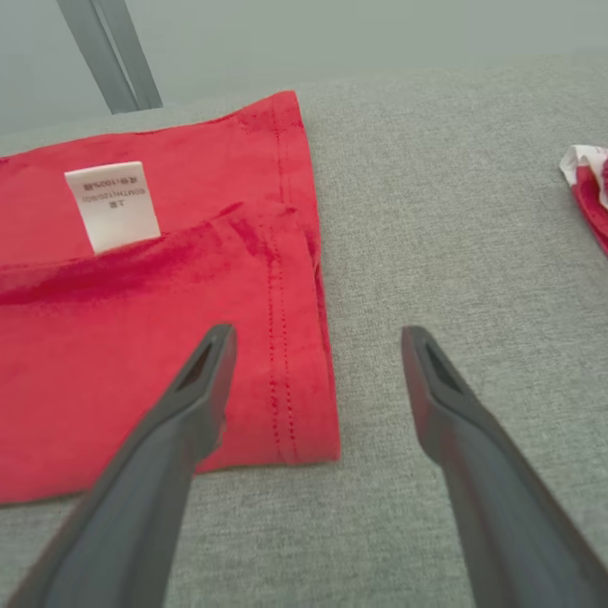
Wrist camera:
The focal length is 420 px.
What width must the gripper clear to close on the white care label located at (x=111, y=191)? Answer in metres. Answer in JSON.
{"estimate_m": 0.026}

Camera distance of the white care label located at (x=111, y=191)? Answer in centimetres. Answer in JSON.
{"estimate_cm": 15.3}

